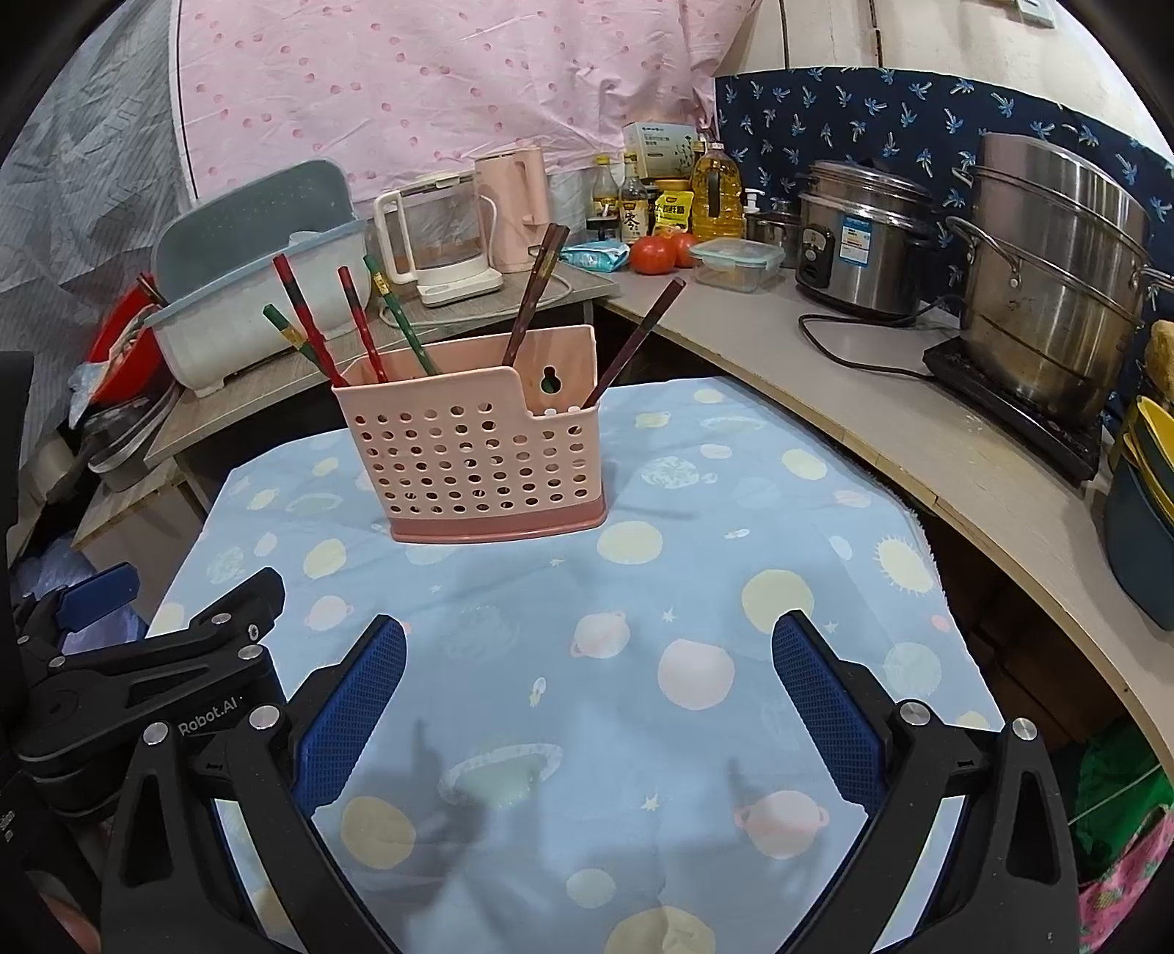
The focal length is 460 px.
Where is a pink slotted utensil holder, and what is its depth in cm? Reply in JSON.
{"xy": [467, 459], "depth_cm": 31.0}
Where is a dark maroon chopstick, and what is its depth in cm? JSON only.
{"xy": [646, 329], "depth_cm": 24.4}
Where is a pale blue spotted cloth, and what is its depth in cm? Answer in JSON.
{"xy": [588, 766], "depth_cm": 21.8}
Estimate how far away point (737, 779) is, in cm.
20.4
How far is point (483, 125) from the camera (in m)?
0.71
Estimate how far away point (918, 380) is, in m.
0.47
